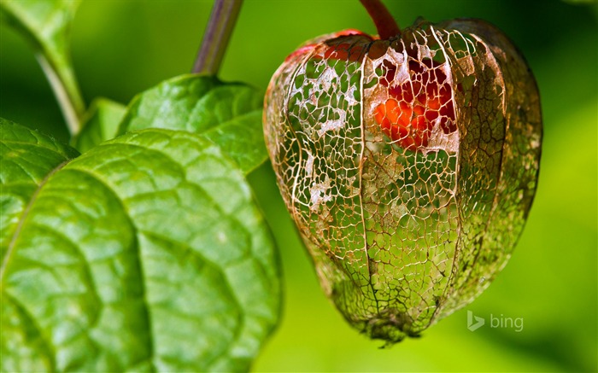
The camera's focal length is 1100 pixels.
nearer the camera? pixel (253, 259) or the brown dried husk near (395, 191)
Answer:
Pixel (253, 259).
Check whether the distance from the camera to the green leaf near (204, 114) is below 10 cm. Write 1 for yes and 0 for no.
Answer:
0
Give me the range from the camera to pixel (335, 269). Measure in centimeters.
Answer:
17.0 cm.
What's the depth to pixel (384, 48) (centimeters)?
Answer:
16.7 cm.
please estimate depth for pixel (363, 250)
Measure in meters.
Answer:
0.165 m.
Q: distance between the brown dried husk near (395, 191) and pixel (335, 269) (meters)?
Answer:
0.016 m.
